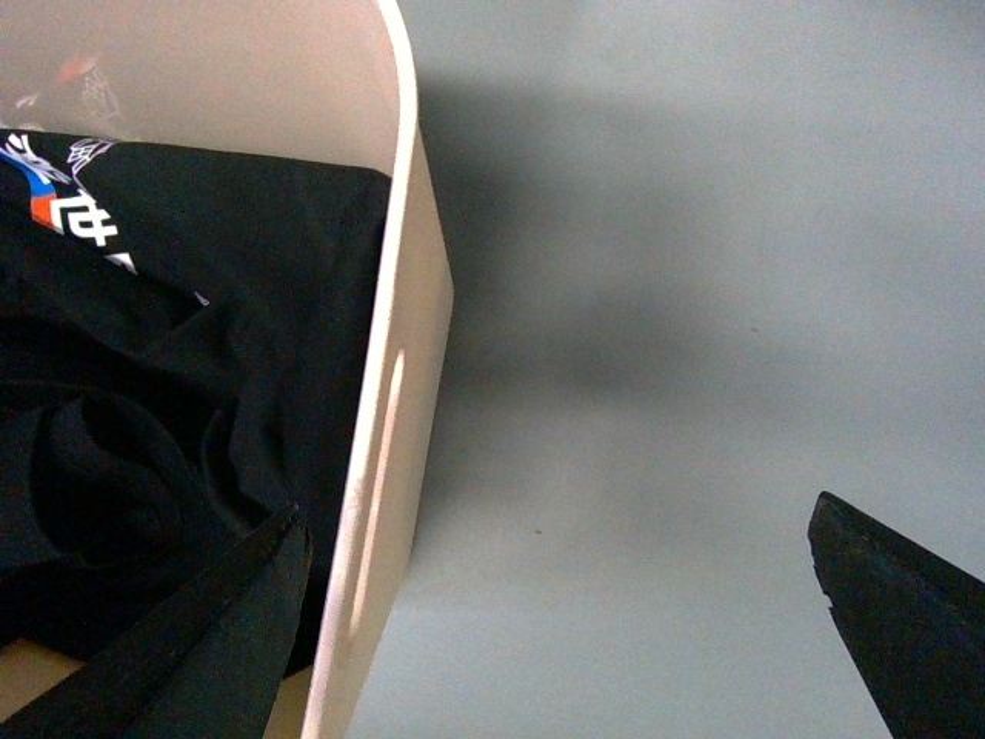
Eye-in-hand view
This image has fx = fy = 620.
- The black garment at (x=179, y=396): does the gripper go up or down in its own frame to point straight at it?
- Go down.
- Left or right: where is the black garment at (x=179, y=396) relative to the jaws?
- Pretty sure it's left.
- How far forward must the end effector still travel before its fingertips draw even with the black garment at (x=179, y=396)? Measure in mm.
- Around 169 millimetres to go.
